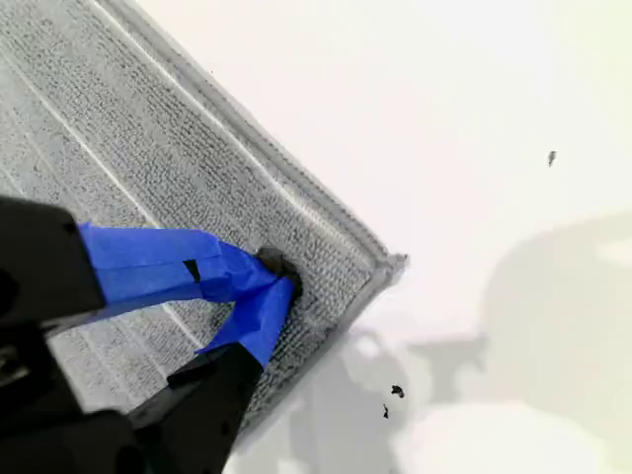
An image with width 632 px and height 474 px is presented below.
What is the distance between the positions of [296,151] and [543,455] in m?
0.110

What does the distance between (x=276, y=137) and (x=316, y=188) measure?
0.066 feet

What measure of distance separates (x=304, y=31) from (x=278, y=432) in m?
0.136

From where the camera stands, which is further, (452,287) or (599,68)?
(452,287)

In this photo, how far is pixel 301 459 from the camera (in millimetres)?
162

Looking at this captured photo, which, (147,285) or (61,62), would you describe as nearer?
(147,285)

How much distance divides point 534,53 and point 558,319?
65 millimetres

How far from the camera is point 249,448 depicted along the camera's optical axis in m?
0.174

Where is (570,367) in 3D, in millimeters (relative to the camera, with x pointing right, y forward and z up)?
(63, 113, -33)

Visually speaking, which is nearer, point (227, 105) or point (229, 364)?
point (229, 364)

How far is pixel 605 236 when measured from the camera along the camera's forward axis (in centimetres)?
10.7

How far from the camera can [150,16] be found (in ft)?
0.499

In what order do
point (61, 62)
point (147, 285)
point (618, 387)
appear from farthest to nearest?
point (61, 62)
point (618, 387)
point (147, 285)

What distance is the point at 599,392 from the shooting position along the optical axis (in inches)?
4.38

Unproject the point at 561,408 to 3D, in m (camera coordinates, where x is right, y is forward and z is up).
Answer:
(0.063, 0.116, -0.044)

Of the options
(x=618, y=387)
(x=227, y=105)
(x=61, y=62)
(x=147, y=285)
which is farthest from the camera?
(x=61, y=62)

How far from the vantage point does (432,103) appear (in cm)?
11.7

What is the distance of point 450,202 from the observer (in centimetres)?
11.9

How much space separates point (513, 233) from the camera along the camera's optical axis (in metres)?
0.115

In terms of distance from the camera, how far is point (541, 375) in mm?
117

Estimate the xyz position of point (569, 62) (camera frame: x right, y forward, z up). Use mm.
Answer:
(58, 104, 40)

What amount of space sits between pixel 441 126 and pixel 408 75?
16 millimetres
